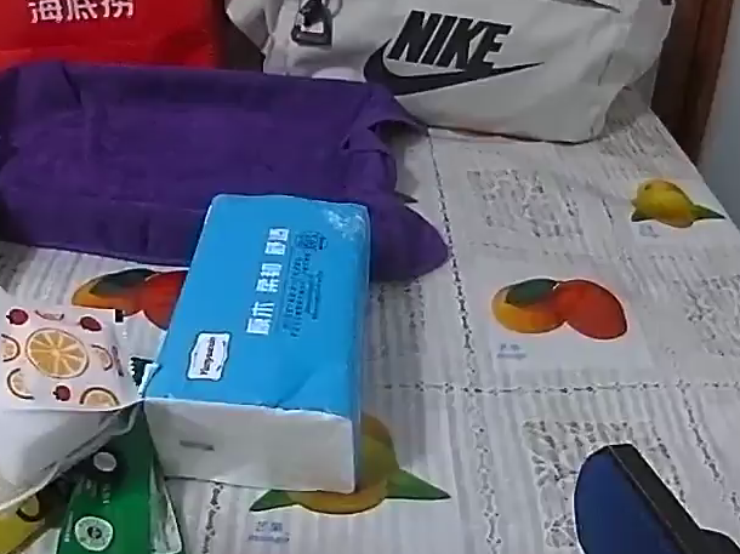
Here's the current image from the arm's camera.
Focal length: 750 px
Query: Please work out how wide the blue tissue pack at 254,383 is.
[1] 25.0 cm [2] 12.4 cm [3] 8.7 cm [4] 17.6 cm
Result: 3
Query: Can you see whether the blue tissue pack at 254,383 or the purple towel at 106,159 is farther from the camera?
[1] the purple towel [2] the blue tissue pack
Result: 1
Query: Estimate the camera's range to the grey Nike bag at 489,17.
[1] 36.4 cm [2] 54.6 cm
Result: 2
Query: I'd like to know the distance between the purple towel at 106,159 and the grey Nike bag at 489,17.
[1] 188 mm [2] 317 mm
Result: 2
